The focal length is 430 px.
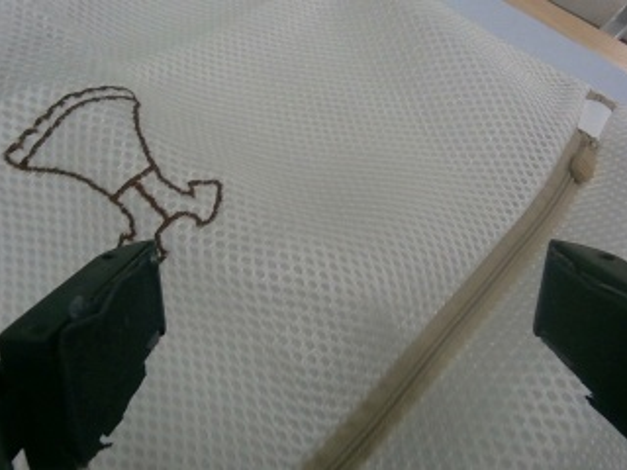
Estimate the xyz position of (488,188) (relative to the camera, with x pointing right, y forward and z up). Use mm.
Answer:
(73, 178, 19)

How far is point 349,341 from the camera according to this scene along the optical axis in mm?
139

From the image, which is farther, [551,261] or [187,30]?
[187,30]

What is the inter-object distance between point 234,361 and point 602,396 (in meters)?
0.096

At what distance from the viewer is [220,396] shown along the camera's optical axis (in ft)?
0.423

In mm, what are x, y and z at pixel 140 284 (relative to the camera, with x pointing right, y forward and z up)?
(-34, 83, -10)

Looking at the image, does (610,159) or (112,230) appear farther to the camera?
(610,159)

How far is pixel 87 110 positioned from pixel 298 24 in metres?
0.114

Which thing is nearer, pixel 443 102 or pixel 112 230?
pixel 112 230

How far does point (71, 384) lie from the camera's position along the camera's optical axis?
62mm

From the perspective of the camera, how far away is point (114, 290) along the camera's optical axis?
0.075m

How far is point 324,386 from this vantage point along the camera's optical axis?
13.2cm

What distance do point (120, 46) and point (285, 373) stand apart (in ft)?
0.522

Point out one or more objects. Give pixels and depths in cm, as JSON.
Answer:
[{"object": "motif", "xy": [108, 159], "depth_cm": 14.9}, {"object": "zipper", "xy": [488, 284], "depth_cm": 15.6}]

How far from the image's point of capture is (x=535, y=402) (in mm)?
135

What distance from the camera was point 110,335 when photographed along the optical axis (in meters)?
0.072

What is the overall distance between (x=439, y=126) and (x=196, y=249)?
0.121 m

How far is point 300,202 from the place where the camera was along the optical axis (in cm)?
16.2
